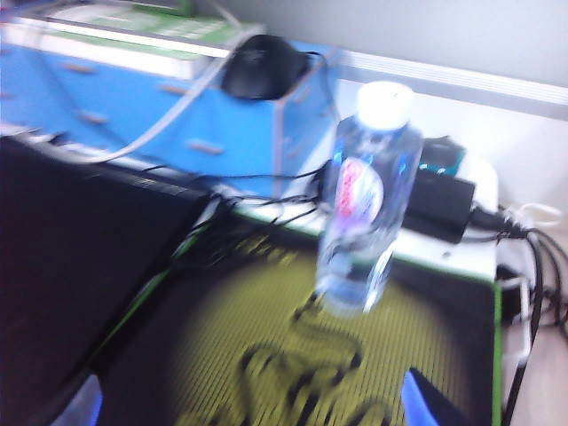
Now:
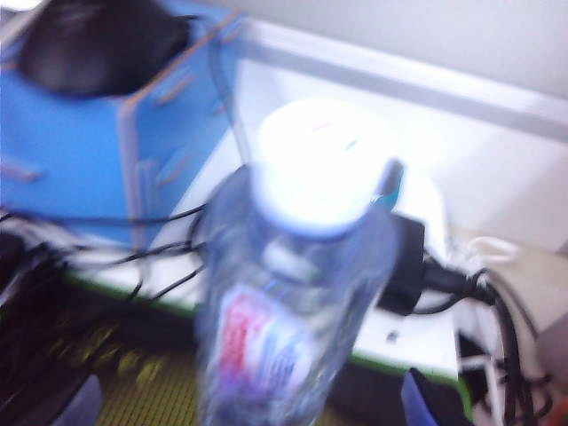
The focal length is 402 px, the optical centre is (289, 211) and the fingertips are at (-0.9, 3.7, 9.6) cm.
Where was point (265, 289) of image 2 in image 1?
[360, 158]
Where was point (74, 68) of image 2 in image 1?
[250, 85]
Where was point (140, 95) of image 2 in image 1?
[285, 98]
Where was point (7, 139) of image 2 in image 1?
[208, 130]
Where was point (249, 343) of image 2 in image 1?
[352, 189]
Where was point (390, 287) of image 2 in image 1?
[444, 220]
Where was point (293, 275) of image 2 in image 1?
[372, 150]
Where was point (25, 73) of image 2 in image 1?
[224, 89]
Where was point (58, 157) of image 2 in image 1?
[234, 138]
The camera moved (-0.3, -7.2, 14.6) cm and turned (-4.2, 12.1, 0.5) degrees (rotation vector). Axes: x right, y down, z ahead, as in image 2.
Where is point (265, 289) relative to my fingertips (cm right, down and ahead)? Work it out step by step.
Match in image 1: (360, 158)
Lens distortion: small
With the camera's turn undone = (360, 158) rotated by (4.2, -12.1, -0.5) degrees = (274, 128)
Shift in y = 128 - 289 = -161 px
Pixels from centre = 128 - 211 = -83 px
Depth = (focal length * move down - pixels from centre * move ahead) / shift = (402 * (-7.2) - (-83) * 14.6) / (-161) = (-2894.4 - (-1211.8)) / (-161) = -1682.6 / (-161) = 10.5 cm
Right of the camera = (x - centre x) * depth / focal length = (265 - 289) * 10.5 / 402 = -0.6 cm
Down from the camera = (y - centre y) * depth / focal length = (289 - 211) * 10.5 / 402 = 2.0 cm
Offset = (right, down, depth) - fingertips = (-0.6, 2.0, 10.5) - (-0.9, 3.7, 9.6) = (0.3, -1.7, 0.9) cm
Would closing now pinch that exact spot? no
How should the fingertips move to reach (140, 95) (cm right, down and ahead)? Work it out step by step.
Match in image 1: (285, 98)
Lens distortion: small
With the camera's turn undone = (285, 98) rotated by (4.2, -12.1, -0.5) degrees = (196, 62)
Shift in x = 196 - 140 = 56 px
Pixels from centre = 196 - 289 = -93 px
Depth = (focal length * move right - pixels from centre * move ahead) / shift = (402 * (-0.3) - (-93) * 14.6) / 56 = (-120.6 - (-1357.8)) / 56 = 1237.2 / 56 = 22.1 cm
Right of the camera = (x - centre x) * depth / focal length = (140 - 289) * 22.1 / 402 = -8.2 cm
Down from the camera = (y - centre y) * depth / focal length = (95 - 211) * 22.1 / 402 = -6.4 cm
Offset = (right, down, depth) - fingertips = (-8.2, -6.4, 22.1) - (-0.9, 3.7, 9.6) = (-7.3, -10.1, 12.5) cm
Would closing now pinch that exact spot? no
